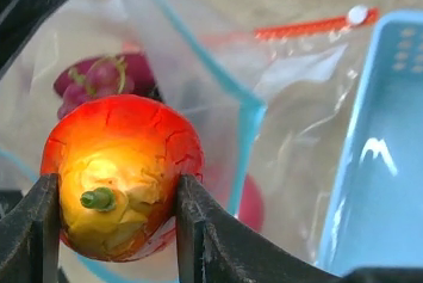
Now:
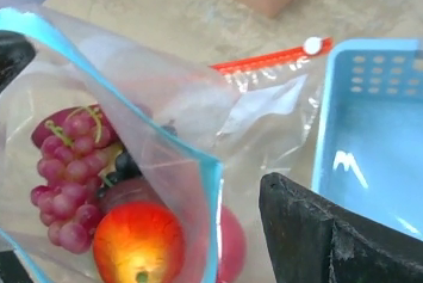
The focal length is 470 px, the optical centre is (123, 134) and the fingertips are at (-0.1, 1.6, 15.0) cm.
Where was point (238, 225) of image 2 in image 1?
[259, 192]
